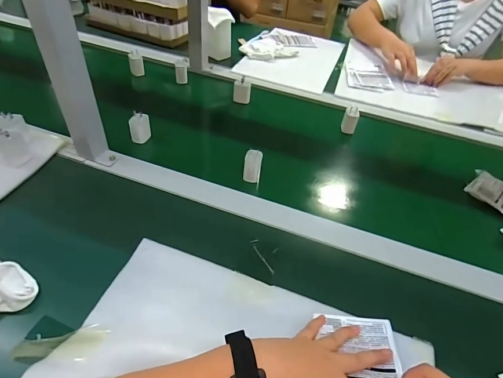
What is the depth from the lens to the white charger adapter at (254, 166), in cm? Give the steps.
Edge pixels: (254, 149), (249, 182)
Physical size across the line of sight ≈ 6.4 cm
Size in the image = √((254 - 249)² + (182 - 149)²) = 33 px
Focal length ≈ 320 px
Depth = focal length × physical size / size in the image = 320 × 6.4 / 33 = 62.1 cm
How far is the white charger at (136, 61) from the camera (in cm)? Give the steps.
Edge pixels: (134, 49), (138, 76)
Physical size across the line of sight ≈ 7.5 cm
Size in the image = √((138 - 134)² + (76 - 49)²) = 27 px
Depth = focal length × physical size / size in the image = 320 × 7.5 / 27 = 88.9 cm
